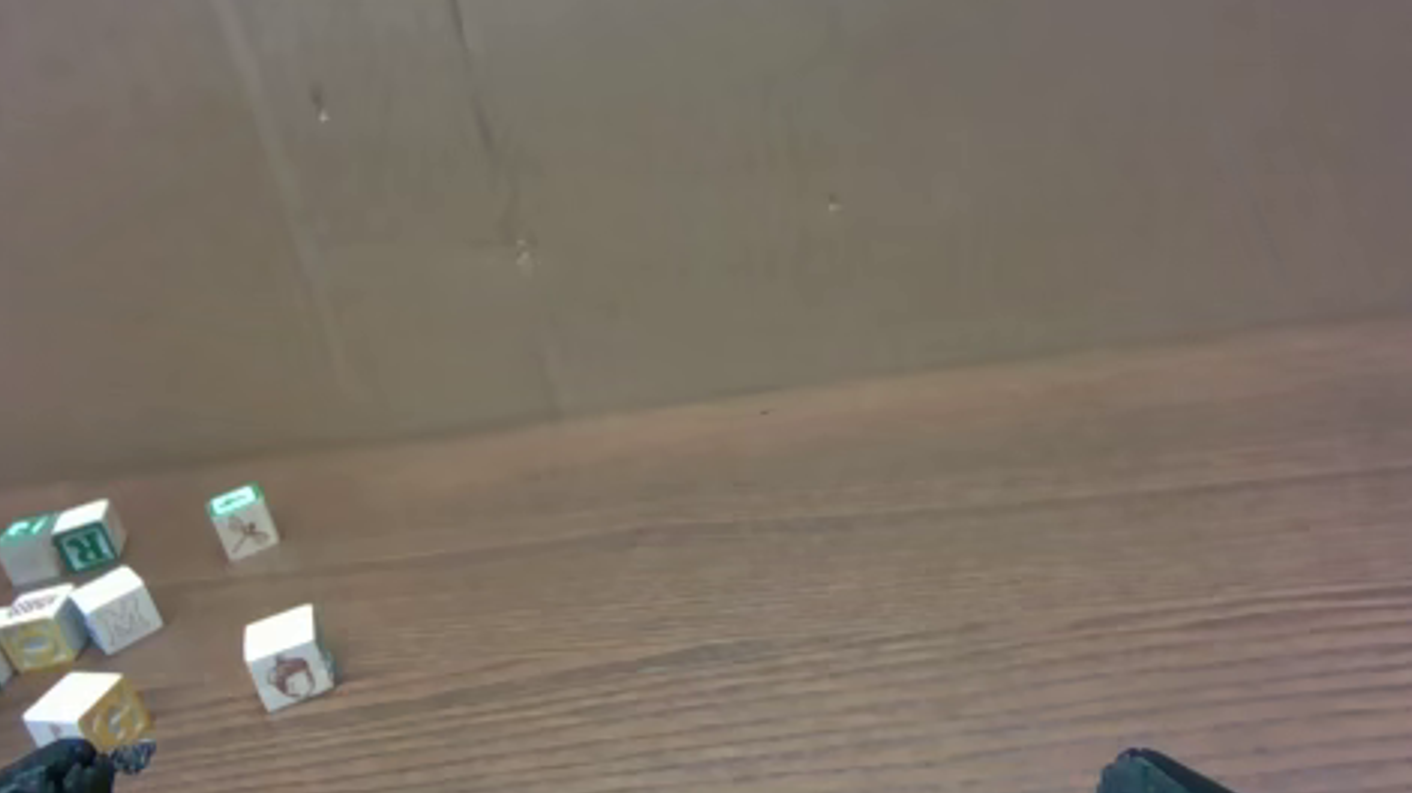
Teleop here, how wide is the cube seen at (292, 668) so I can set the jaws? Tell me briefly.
Roughly 3.2 cm.
